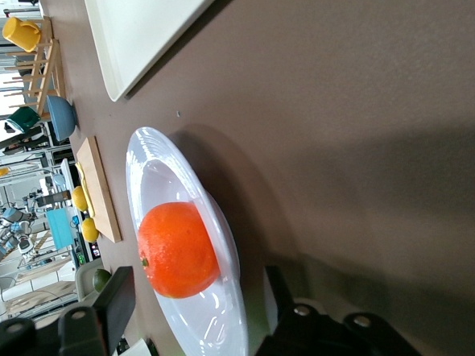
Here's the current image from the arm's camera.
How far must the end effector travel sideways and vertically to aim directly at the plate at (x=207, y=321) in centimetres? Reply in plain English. Lining the jaws up with the plate at (x=207, y=321) requires a translation of 0.1 centimetres right and 8.8 centimetres down.
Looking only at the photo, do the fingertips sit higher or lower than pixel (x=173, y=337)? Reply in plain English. The fingertips are higher in the photo.
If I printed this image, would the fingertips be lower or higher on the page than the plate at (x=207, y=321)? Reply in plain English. In the image, the fingertips appear higher than the plate at (x=207, y=321).
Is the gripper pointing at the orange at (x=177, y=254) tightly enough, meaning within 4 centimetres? Yep.
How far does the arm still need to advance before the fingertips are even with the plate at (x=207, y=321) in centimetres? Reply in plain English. The gripper's remaining advance to be level with the plate at (x=207, y=321) is 9.5 centimetres.
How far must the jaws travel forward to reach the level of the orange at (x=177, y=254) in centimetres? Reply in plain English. Along the gripper's pointing direction, the orange at (x=177, y=254) lies ahead of the fingertips by 5.2 centimetres.
